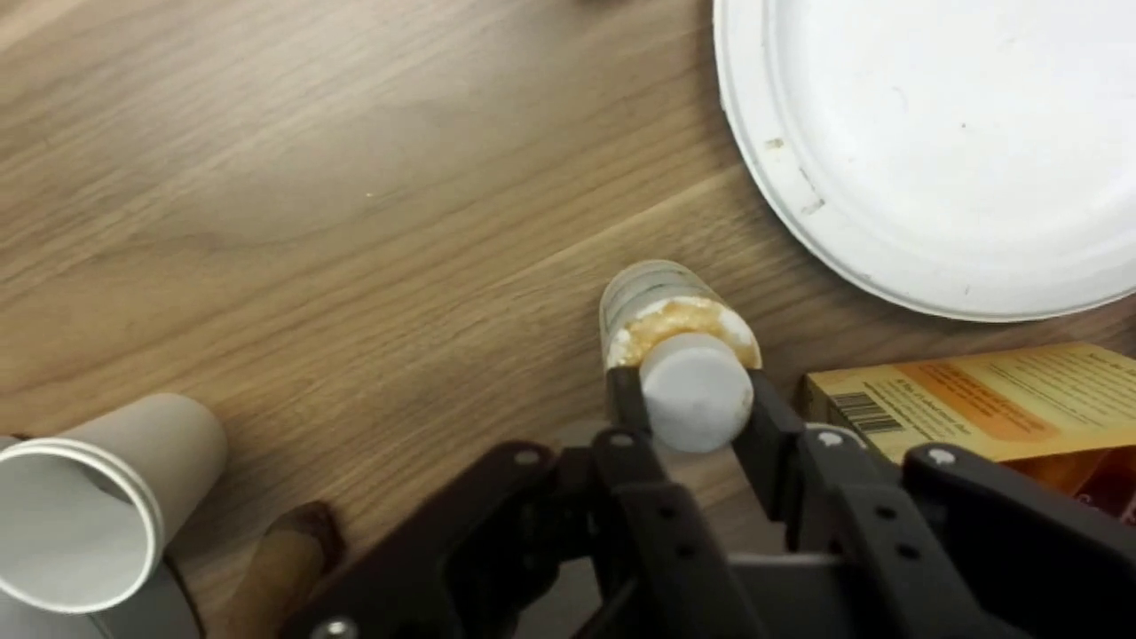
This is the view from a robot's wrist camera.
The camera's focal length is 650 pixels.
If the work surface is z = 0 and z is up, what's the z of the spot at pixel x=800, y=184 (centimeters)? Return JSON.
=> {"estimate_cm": 1.9}
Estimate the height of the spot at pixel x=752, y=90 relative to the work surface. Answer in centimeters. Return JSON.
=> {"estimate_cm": 2.0}
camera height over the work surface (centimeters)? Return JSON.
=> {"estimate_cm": 24.6}
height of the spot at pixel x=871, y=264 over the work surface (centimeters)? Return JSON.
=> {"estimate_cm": 1.8}
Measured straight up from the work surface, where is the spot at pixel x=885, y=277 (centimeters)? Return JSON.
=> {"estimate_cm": 1.9}
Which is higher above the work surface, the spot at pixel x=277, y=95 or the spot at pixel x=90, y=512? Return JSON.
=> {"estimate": "spot at pixel x=90, y=512"}
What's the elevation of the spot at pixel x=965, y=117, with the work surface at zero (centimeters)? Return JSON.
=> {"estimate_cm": 0.0}
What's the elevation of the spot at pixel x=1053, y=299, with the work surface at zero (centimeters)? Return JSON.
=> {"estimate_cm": 1.7}
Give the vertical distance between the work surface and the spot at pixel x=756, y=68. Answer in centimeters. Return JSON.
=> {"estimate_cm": 2.0}
